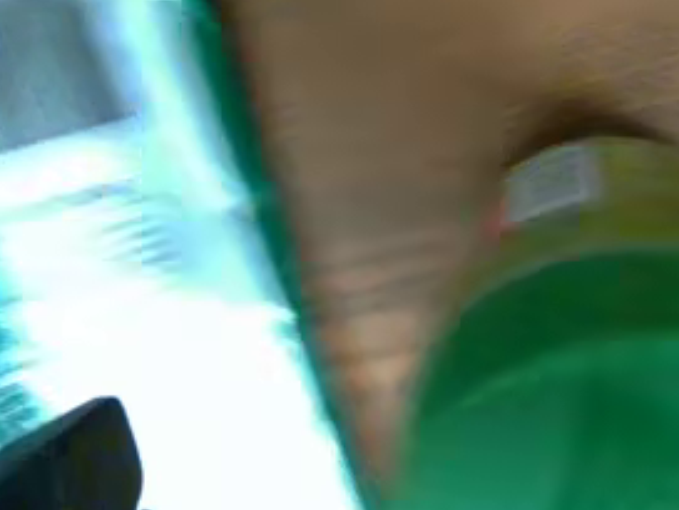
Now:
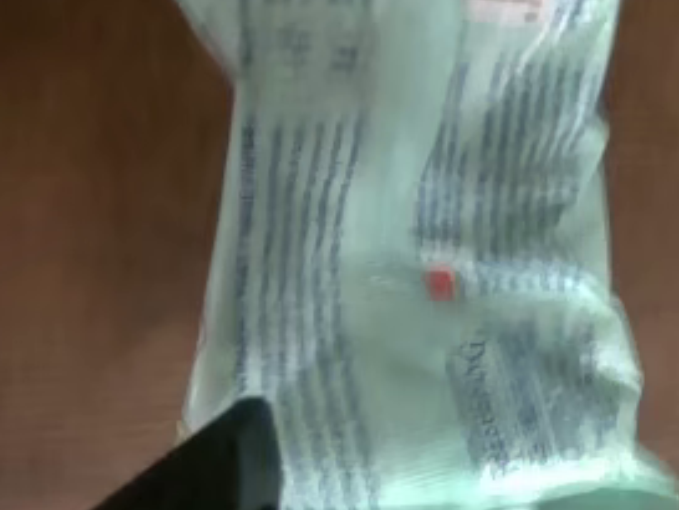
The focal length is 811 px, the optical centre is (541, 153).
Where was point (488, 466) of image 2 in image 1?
out of view
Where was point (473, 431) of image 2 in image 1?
out of view
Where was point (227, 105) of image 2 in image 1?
out of view
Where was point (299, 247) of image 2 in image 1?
out of view
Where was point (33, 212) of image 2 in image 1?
out of view
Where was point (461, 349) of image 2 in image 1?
out of view
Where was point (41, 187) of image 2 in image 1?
out of view
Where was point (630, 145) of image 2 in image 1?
out of view
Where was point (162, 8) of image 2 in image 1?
out of view
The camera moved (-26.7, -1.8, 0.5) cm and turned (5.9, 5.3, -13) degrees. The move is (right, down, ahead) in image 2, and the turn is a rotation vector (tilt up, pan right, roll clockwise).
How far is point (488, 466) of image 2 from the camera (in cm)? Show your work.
In image 1: out of view, so can't triangulate
Estimated depth: about 12.0 cm
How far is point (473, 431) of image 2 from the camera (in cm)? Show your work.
In image 1: out of view, so can't triangulate
Estimated depth: about 12.0 cm
